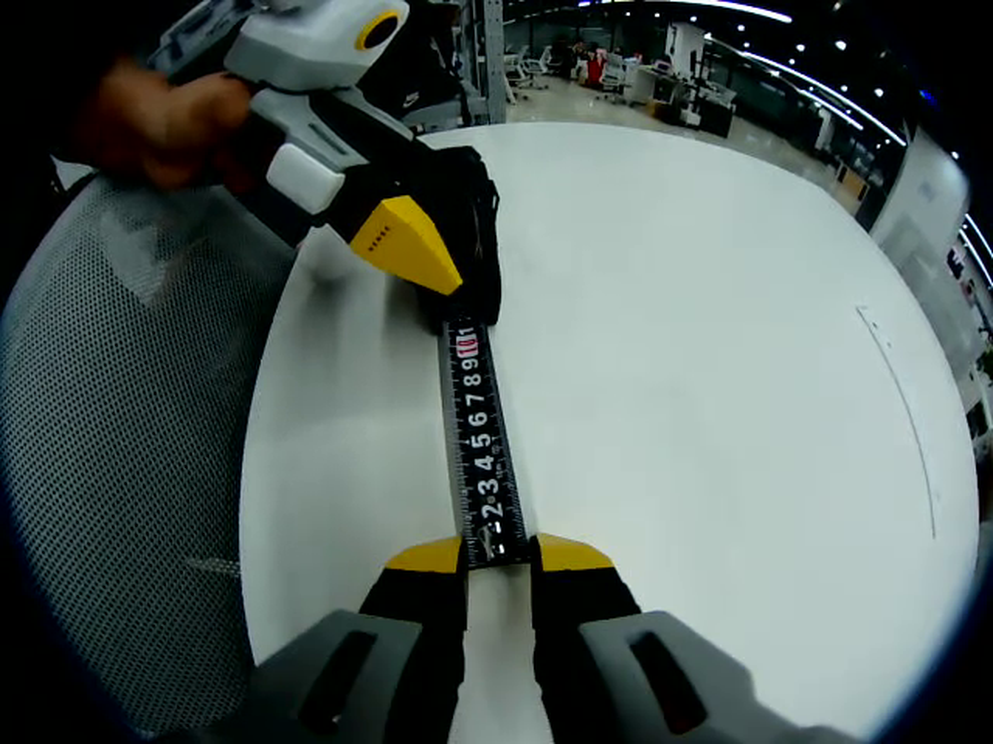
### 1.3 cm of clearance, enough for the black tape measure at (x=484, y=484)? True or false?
False

